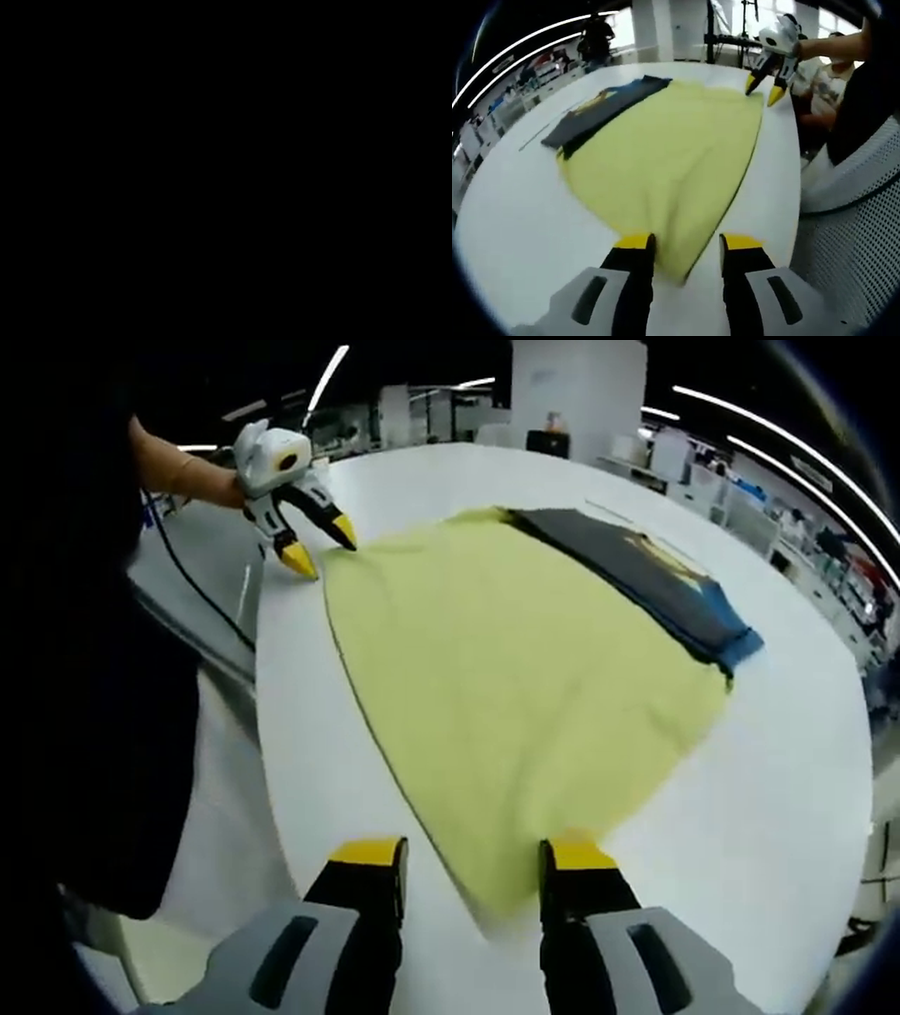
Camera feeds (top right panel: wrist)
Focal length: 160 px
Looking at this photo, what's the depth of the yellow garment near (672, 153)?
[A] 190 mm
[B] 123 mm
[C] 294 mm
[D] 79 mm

[A] 190 mm

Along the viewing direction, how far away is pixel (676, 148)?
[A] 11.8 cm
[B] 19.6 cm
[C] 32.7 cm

[B] 19.6 cm

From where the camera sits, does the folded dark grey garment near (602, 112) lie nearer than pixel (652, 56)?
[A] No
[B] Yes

[B] Yes

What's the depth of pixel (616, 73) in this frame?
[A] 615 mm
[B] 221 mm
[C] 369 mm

[A] 615 mm

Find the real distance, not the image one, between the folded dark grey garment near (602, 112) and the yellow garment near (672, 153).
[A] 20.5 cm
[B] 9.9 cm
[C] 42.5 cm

[A] 20.5 cm

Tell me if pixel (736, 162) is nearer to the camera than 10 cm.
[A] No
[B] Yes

[A] No

